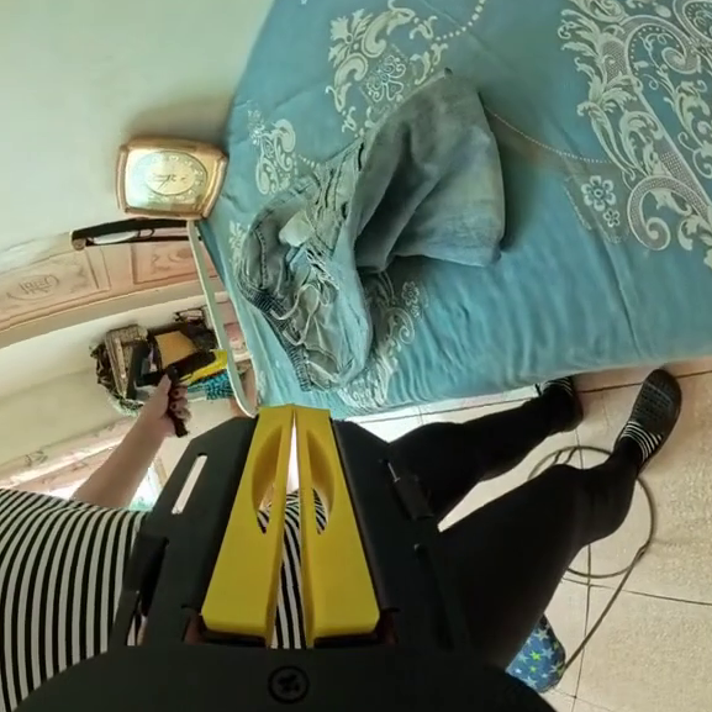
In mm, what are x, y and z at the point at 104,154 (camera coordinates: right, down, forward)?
(-647, -594, 711)

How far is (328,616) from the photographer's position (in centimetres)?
5.3

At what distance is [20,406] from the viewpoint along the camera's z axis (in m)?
1.91

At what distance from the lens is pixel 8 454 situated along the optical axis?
1754 millimetres

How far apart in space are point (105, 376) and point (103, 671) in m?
2.37

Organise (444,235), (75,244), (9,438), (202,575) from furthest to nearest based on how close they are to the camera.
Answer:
1. (9,438)
2. (75,244)
3. (444,235)
4. (202,575)

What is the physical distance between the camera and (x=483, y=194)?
0.33 metres

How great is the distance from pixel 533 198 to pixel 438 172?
0.320 ft

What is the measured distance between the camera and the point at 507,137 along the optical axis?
0.32 m

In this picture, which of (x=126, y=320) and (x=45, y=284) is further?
(x=126, y=320)

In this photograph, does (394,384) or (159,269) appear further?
(159,269)

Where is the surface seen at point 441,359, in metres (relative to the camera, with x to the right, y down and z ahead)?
(0.113, 0.003, 0.460)

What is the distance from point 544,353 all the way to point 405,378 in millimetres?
225

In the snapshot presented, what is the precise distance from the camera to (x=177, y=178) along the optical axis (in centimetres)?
89.4

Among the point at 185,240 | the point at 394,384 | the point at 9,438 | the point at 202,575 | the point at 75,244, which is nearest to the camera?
the point at 202,575

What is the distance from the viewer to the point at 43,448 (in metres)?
1.94

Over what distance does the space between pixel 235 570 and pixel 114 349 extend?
229.3cm

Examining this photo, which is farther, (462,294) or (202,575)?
(462,294)

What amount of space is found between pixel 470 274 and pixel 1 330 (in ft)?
7.32

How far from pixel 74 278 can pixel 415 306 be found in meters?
1.64

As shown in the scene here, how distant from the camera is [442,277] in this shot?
0.44 metres

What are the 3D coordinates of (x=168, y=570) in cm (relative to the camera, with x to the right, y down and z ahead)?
(-3.7, 4.3, 5.3)

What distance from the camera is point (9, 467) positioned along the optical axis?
1727 millimetres
